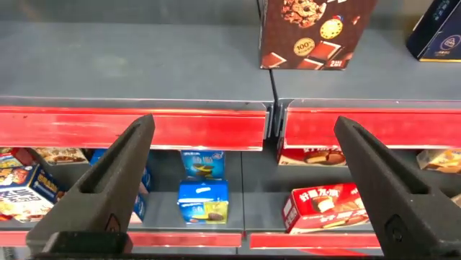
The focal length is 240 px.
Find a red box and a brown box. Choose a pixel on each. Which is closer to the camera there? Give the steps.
Red box: at (322, 208), depth ≈ 47.7 cm
Brown box: at (312, 28), depth ≈ 21.0 cm
Comparison: 21.0 < 47.7
Closer: brown box
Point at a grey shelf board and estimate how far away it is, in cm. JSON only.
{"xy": [145, 51], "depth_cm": 26.4}
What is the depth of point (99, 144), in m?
0.239
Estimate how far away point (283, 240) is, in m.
0.556
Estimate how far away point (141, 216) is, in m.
0.526
